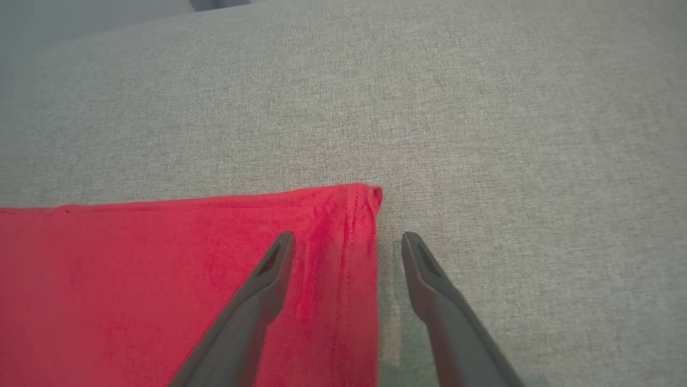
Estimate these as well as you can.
### How far does the camera sit from the spot at pixel (53, 286)? In mm, please. No need to be exact.
131 mm

### How far is it from the spot at pixel (111, 353) over to the spot at pixel (180, 92)? In mm, please. No need to be exact.
149 mm

### camera to the spot at pixel (106, 192) distance pls
In mm, please. No need to be exact.
146 mm

